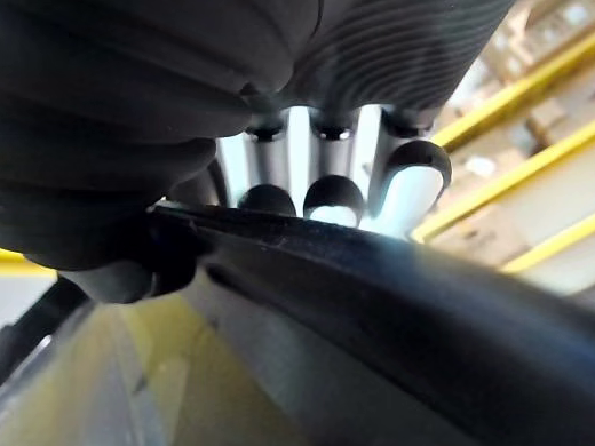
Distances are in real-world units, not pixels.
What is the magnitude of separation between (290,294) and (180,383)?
0.05 m

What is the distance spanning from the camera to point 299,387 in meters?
0.07

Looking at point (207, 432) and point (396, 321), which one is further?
point (207, 432)

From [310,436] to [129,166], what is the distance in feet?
0.21

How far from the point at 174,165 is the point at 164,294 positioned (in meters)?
0.04

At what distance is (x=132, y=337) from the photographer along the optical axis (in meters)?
0.12

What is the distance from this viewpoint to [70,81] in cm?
4.8

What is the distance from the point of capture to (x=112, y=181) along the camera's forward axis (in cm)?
6.0

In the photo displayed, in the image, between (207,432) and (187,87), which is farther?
(207,432)

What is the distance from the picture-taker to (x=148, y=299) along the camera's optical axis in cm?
9.7

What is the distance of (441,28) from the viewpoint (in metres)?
0.07

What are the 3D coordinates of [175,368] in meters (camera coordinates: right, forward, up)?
(-0.035, 0.097, -0.042)

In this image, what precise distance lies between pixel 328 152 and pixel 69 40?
84 millimetres

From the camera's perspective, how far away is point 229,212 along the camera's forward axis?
0.08 metres

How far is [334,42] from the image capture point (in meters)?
0.07

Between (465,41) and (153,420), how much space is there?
13.0cm

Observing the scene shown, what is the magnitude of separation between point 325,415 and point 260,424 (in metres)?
0.02

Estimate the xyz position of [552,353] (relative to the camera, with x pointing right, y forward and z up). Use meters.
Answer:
(0.034, 0.047, -0.017)

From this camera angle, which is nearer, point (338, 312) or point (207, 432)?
point (338, 312)

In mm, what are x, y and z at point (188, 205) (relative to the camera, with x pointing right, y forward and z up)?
(-28, 88, 4)

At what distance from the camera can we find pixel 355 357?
0.209 feet
